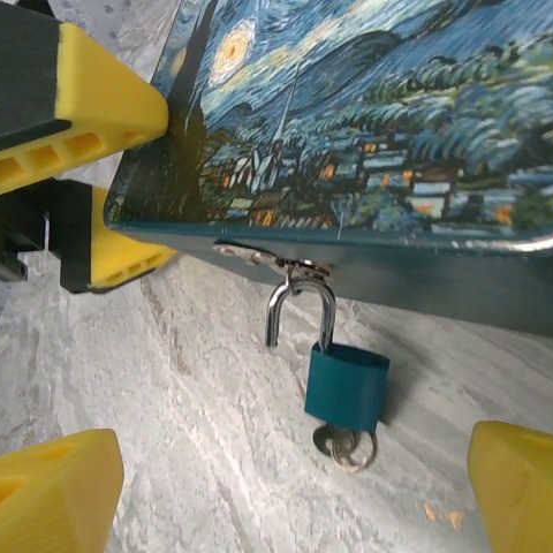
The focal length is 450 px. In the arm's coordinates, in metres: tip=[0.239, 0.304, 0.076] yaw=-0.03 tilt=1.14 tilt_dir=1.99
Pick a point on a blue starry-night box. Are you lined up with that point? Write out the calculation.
Blue starry-night box: at (415, 104)
Going straight down, the gripper lands at: (435, 469)
Gap right in the image ≈ 0.046 m (as if seen from straight overhead; perspective puts the point's pixel left of the landing spot)
Gap up in the image ≈ 0.051 m
Image right, in the arm's axes = (cos(yaw), sin(yaw)) = (cos(-0.03), sin(-0.03)) = (1.000, -0.030)
Image up, in the arm's axes = (-sin(yaw), cos(yaw)) = (0.030, 1.000)
Move = gap right × image right + gap up × image up = 0.046 × (1.000, -0.030) + 0.051 × (0.030, 1.000) = (0.048, 0.050) m
New position = tip + move = (0.239, 0.304) + (0.048, 0.050) = (0.287, 0.354) m
Distance to move = √(0.048² + 0.050²) = 0.069 m
Lined up (within 0.02 m)? 0.069 ≥ 0.02, so no
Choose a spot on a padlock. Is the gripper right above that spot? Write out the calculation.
Padlock: at (346, 386)
Going straight down, the gripper lands at: (435, 469)
Gap right in the image ≈ -0.011 m
Gap up in the image ≈ 0.022 m
Image right, in the arm's axes = (cos(yaw), sin(yaw)) = (cos(-0.03), sin(-0.03)) = (1.000, -0.030)
Image up, in the arm's axes = (-sin(yaw), cos(yaw)) = (0.030, 1.000)
Move = gap right × image right + gap up × image up = -0.011 × (1.000, -0.030) + 0.022 × (0.030, 1.000) = (-0.010, 0.022) m
New position = tip + move = (0.239, 0.304) + (-0.010, 0.022) = (0.229, 0.326) m
Distance to move = √((-0.010)² + 0.022²) = 0.024 m
Lined up (within 0.02 m)? 0.024 ≥ 0.02, so no
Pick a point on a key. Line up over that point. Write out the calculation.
Key: at (343, 444)
Going straight down, the gripper lands at: (435, 469)
Gap right in the image ≈ -0.032 m
Gap up in the image ≈ 0.011 m
Image right, in the arm's axes = (cos(yaw), sin(yaw)) = (cos(-0.03), sin(-0.03)) = (1.000, -0.030)
Image up, in the arm's axes = (-sin(yaw), cos(yaw)) = (0.030, 1.000)
Move = gap right × image right + gap up × image up = -0.032 × (1.000, -0.030) + 0.011 × (0.030, 1.000) = (-0.032, 0.012) m
New position = tip + move = (0.239, 0.304) + (-0.032, 0.012) = (0.207, 0.316) m
Distance to move = √((-0.032)² + 0.012²) = 0.034 m
Lined up before the move (within 0.02 m)? 0.034 ≥ 0.02, so no
